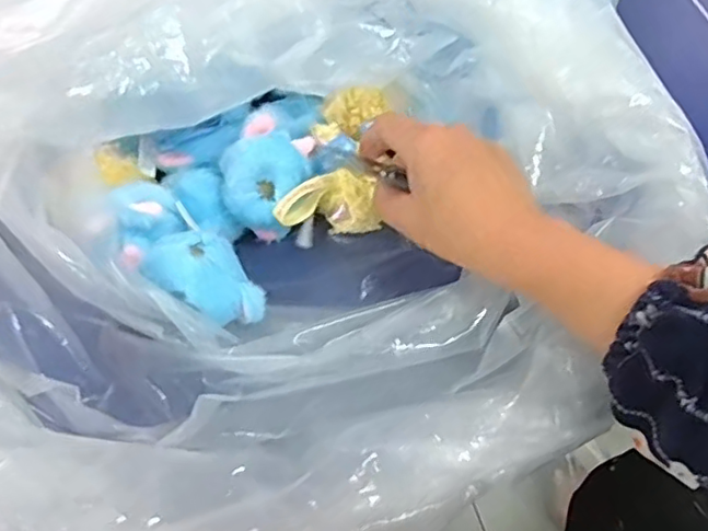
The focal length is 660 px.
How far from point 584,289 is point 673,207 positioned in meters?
0.09

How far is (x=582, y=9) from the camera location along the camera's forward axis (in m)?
0.35

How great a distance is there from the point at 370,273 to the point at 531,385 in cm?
14.1

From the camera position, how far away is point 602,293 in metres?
0.31

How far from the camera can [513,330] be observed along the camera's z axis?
357 millimetres

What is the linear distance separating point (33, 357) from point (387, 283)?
0.638 feet

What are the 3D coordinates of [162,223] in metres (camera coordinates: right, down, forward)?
(-0.103, -0.022, 0.392)

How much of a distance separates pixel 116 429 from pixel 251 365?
0.234 ft

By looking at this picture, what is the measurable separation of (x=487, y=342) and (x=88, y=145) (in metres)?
0.22

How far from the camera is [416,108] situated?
431 millimetres

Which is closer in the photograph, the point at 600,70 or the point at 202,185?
the point at 600,70

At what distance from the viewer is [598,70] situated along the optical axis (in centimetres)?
34.6

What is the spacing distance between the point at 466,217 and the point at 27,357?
0.767 feet

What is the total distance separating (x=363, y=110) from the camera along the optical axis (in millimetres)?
445

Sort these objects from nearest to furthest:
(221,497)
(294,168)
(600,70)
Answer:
(221,497)
(600,70)
(294,168)

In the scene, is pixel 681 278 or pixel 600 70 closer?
pixel 681 278

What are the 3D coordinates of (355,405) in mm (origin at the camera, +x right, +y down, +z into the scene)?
(2, 76, 357)

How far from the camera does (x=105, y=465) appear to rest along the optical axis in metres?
0.32

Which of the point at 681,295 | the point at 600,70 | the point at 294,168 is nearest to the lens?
the point at 681,295

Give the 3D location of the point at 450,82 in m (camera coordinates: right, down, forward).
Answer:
(0.062, -0.114, 0.414)

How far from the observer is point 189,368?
365 millimetres

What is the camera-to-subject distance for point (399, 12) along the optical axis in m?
0.40

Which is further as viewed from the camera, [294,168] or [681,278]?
[294,168]
